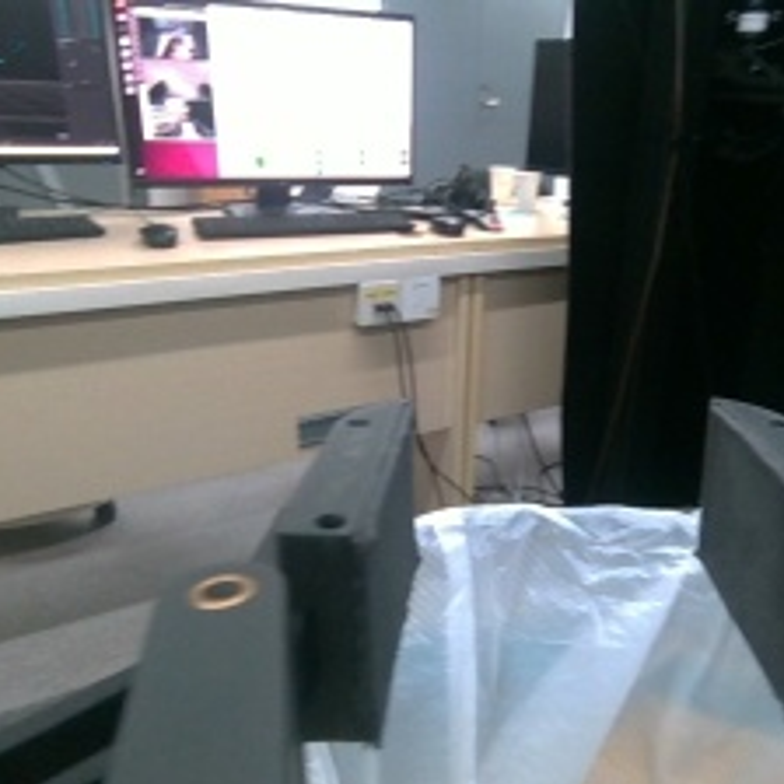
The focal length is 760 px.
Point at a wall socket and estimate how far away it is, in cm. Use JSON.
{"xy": [414, 292], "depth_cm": 150.0}
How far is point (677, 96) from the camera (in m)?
1.25
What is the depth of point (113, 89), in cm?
146.0
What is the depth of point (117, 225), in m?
1.48
